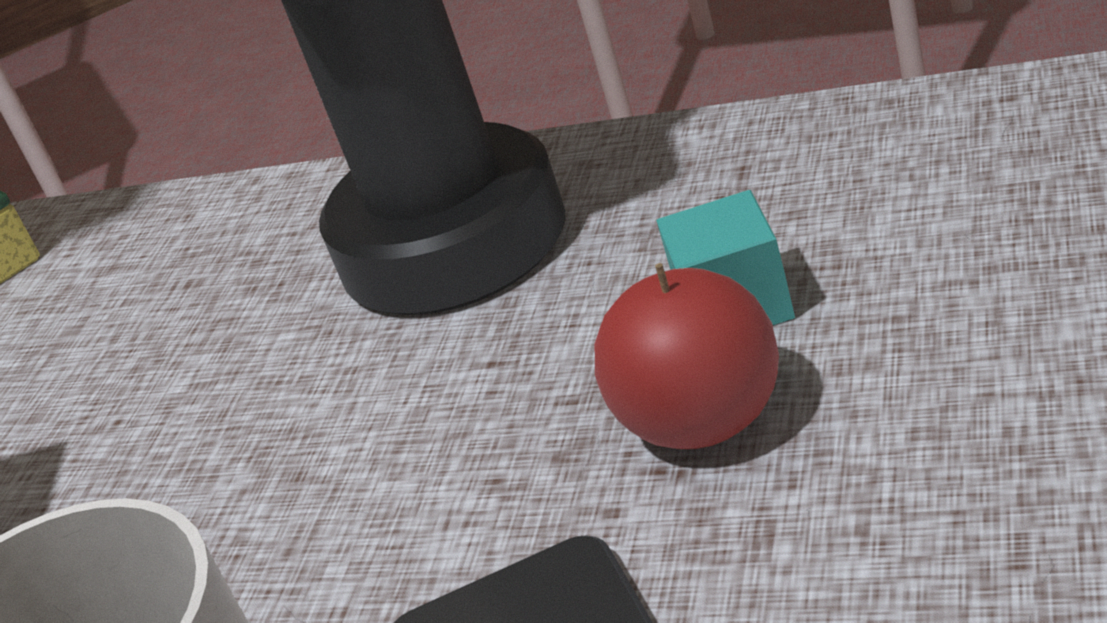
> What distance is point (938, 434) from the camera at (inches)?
The scene depth at point (938, 434) is 19.5 inches.
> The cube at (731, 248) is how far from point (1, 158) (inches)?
distance from point (1, 158) to the cube at (731, 248) is roughly 95.3 inches
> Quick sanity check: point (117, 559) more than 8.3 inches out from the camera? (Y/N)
Y
